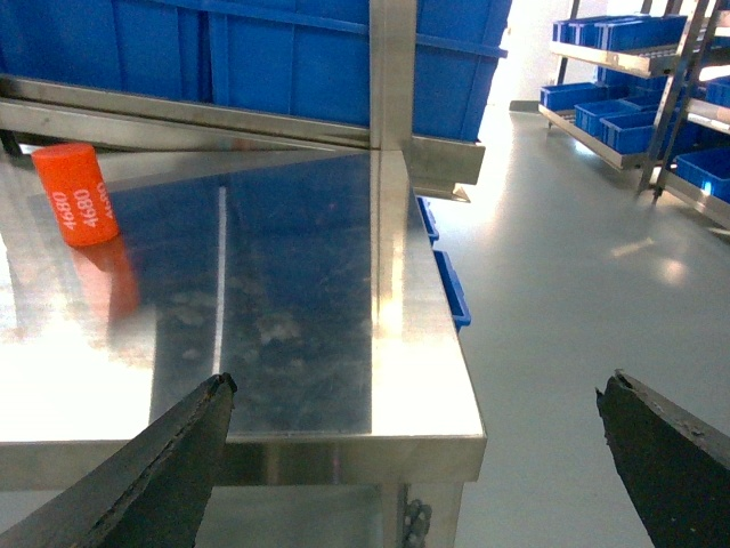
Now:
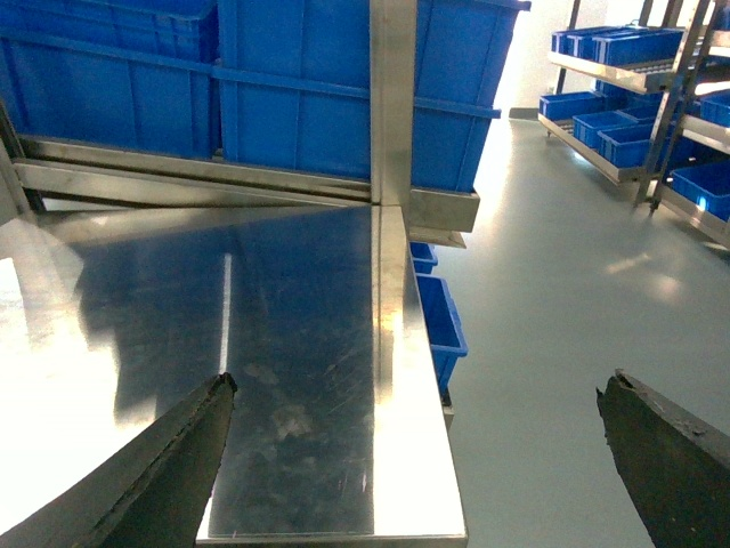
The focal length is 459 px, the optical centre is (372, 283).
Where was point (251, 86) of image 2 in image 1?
[242, 20]
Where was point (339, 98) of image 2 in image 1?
[336, 35]
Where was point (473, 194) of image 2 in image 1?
[478, 143]
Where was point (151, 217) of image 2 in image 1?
[134, 159]
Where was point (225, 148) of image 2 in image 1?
[215, 91]
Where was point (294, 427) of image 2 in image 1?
[280, 332]
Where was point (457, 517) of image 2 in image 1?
[472, 417]
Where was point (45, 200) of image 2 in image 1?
[21, 145]
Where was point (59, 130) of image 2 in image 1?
[38, 73]
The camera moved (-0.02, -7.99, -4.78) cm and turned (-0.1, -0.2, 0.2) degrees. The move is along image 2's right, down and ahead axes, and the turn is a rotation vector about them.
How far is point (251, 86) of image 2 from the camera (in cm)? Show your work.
Same point in image 1: (242, 20)
Lens distortion: small
Corrected for the turn = (242, 20) rotated by (0.1, 0.2, -0.2) degrees = (243, 20)
Disparity in y = 20 - 86 = -66 px
Pixels from centre = 20 - 283 = -263 px
Depth = (focal length · move down - pixels from centre · move ahead) / disparity = (459 · (-7.99) - (-263) · (-4.78)) / (-66) = (-3667.41 - 1257.14) / (-66) = -4924.55 / (-66) = 74.6 cm
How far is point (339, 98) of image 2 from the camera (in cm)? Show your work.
Same point in image 1: (336, 35)
Lens distortion: small
Corrected for the turn = (336, 35) rotated by (0.1, 0.2, -0.2) degrees = (337, 34)
Disparity in y = 34 - 98 = -64 px
Pixels from centre = 34 - 283 = -249 px
Depth = (focal length · move down - pixels from centre · move ahead) / disparity = (459 · (-7.99) - (-249) · (-4.78)) / (-64) = (-3667.41 - 1190.22) / (-64) = -4857.63 / (-64) = 75.9 cm
